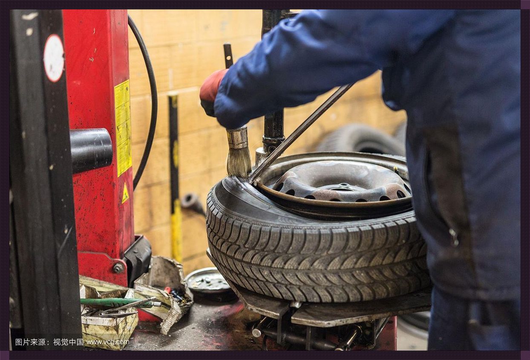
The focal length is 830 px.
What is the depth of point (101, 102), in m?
2.142
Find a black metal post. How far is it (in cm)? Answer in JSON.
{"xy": [43, 180], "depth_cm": 168.9}
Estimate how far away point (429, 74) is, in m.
1.679
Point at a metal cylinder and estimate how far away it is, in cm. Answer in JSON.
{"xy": [90, 149], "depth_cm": 189.3}
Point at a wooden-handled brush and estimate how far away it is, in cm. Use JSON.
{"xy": [237, 139], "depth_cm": 211.9}
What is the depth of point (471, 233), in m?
1.677
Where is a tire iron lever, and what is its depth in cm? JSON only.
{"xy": [296, 134], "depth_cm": 214.8}
